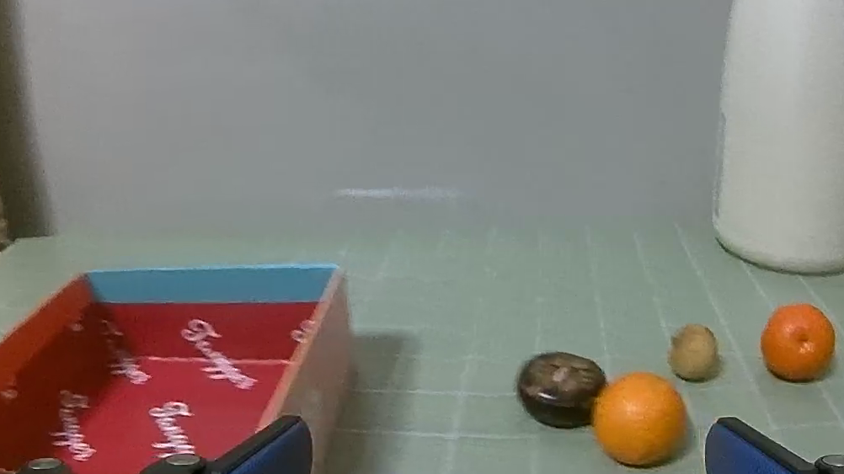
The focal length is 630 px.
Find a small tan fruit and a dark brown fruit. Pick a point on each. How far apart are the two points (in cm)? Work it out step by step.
Small tan fruit: at (693, 353), depth ≈ 28.7 cm
Dark brown fruit: at (560, 389), depth ≈ 26.4 cm
Gap across the image ≈ 6.6 cm
Depth gap = 28.7 − 26.4 = 2.3 cm
Distance = √(gap across the image² + depth gap²) = √(6.6² + 2.3²) = 7.0 cm
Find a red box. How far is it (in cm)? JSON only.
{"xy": [115, 364], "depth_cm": 30.9}
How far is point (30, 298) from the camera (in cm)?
39.3
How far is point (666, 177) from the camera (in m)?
0.511
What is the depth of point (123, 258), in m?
0.462
